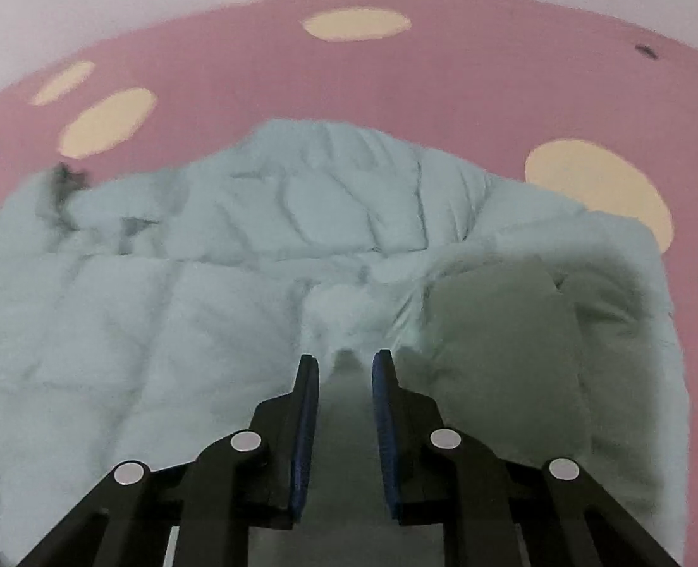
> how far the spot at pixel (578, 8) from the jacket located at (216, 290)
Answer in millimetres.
627 mm
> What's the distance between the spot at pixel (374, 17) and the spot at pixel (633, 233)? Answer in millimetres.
345 mm
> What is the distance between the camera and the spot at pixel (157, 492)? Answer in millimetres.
67 mm
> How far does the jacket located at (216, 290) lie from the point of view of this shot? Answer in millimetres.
168 mm
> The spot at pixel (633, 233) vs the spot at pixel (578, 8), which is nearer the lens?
The spot at pixel (633, 233)
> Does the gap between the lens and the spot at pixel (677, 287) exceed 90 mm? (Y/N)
Y
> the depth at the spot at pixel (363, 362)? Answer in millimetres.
141 mm
